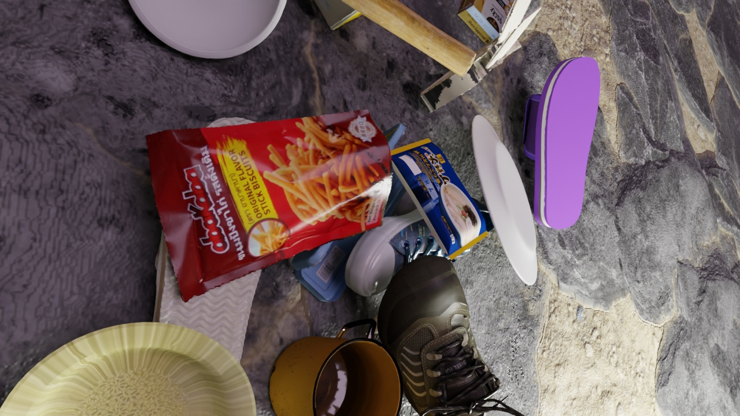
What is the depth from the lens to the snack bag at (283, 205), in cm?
47.6
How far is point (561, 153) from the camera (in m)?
0.814
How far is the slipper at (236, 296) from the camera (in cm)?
48.8
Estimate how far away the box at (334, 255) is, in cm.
59.5
